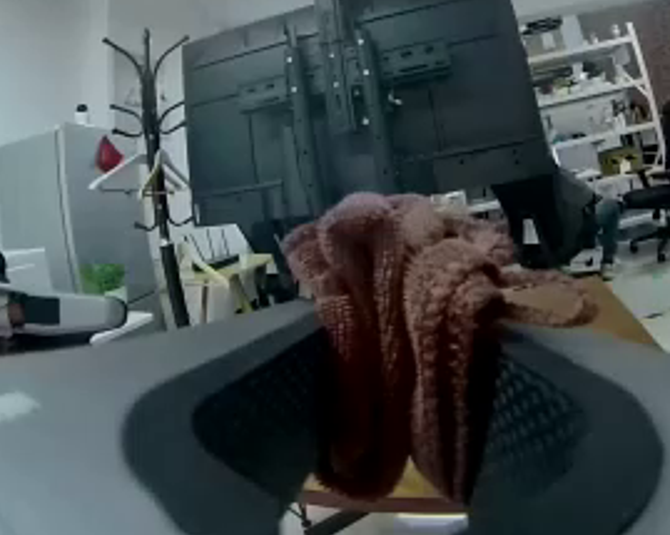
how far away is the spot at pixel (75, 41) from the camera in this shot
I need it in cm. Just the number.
210.5
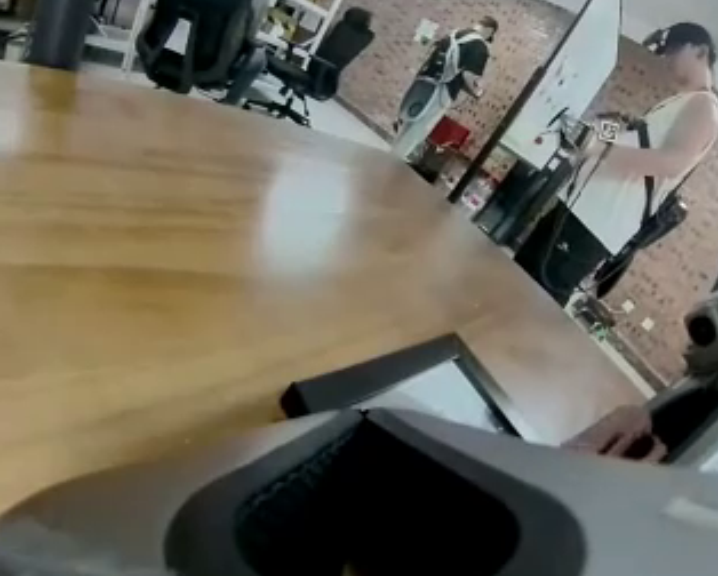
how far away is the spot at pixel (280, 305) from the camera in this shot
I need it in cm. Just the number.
16.5
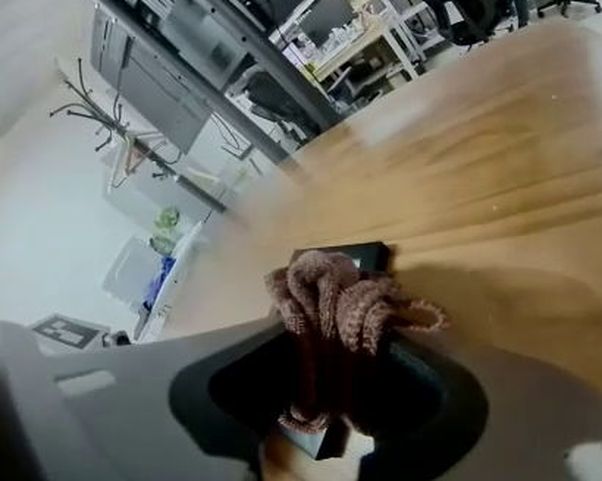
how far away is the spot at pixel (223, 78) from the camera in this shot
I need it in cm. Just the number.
52.0
